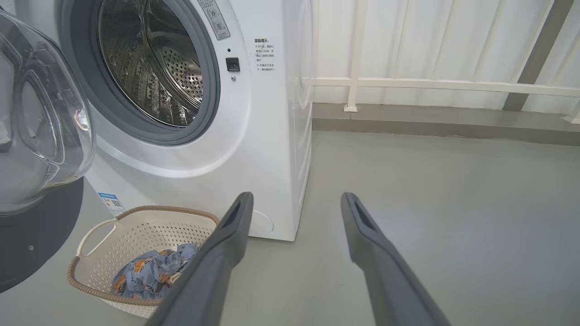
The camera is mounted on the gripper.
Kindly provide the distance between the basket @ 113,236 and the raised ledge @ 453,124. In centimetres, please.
128.4
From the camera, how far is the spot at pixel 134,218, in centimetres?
53.7
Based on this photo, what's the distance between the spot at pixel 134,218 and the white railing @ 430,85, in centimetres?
122.6
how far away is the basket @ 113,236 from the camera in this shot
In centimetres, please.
50.2
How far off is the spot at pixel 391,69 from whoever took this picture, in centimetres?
103.4
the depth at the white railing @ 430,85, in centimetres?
101.4
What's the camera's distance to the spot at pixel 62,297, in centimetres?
48.3
